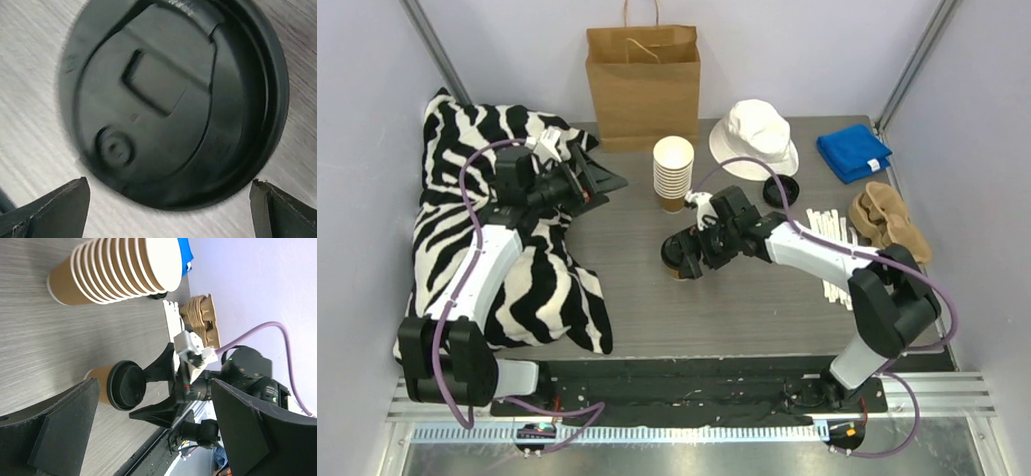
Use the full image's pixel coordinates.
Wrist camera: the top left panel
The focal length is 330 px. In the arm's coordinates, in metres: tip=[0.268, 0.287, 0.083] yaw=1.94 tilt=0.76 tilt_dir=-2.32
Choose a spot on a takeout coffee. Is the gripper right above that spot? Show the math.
Takeout coffee: at (172, 84)
Going straight down, the gripper lands at: (212, 158)
Offset right in the image: about 0.015 m (measured parallel to the ground, though from here the point appears left of the landing spot)
Offset up in the image: about 0.048 m
Image right, in the arm's axes = (cos(yaw), sin(yaw)) = (cos(1.94), sin(1.94)) = (-0.361, 0.933)
Image up, in the arm's axes = (-sin(yaw), cos(yaw)) = (-0.933, -0.361)
Move = offset right * image right + offset up * image up = 0.015 * (-0.361, 0.933) + 0.048 * (-0.933, -0.361) = (-0.050, -0.003) m
Goal = tip + move = (0.268, 0.287) + (-0.050, -0.003) = (0.218, 0.284) m
Distance to move = sqrt((-0.050)^2 + (-0.003)^2) = 0.050 m
Lined up (within 0.02 m)? 0.050 >= 0.02, so no
